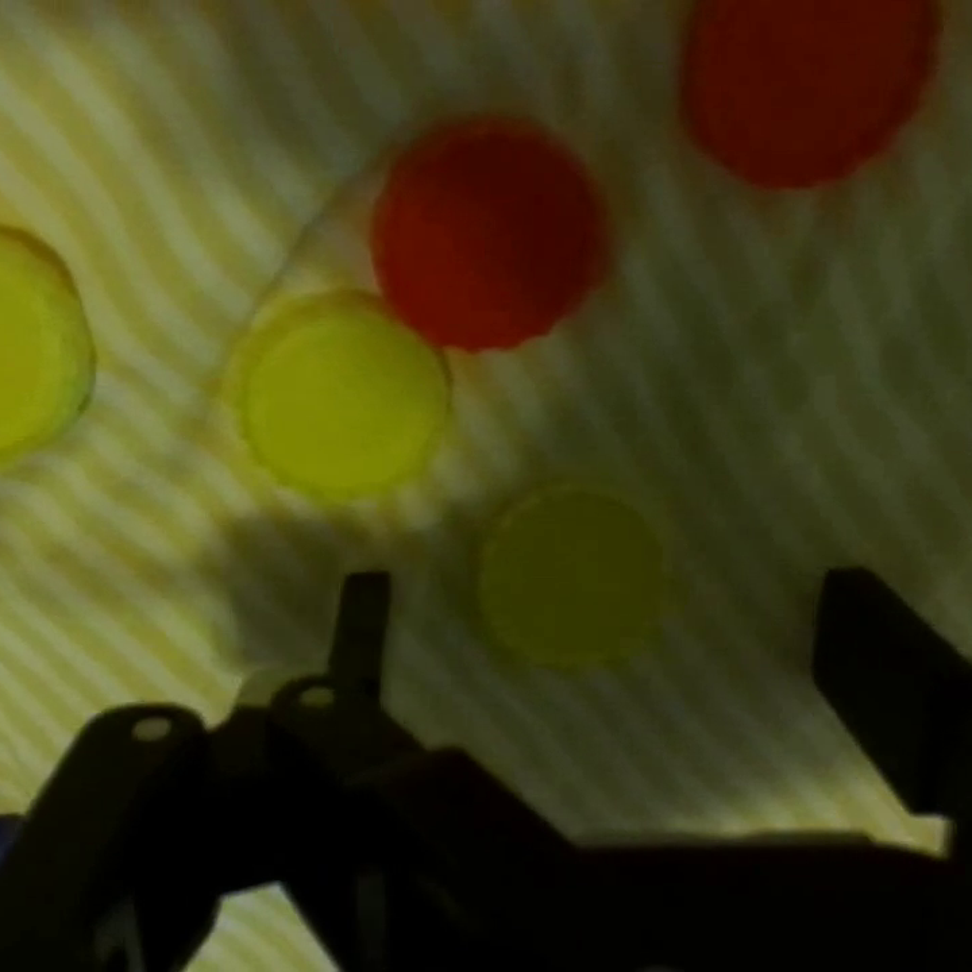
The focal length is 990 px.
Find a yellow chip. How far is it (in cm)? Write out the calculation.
Location: (575, 573)
Opposite edges: (474, 575), (672, 575)
Apparent size = 672 - 474 = 198 px
Physical size: about 3.2 cm
Depth = focal length * physical size / apparent size = 990 * 3.2 / 198 = 16.0 cm
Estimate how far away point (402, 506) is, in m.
0.155
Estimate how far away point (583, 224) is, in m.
0.134
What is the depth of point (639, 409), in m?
0.148
